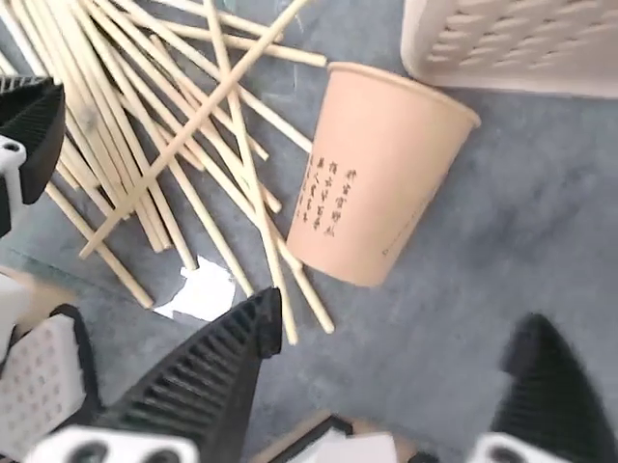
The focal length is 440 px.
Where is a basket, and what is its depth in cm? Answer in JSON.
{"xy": [528, 45], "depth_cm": 17.8}
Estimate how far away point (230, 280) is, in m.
0.255
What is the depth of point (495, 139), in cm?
23.5
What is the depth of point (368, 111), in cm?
17.7
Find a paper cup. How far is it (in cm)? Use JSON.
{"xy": [391, 135], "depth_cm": 17.6}
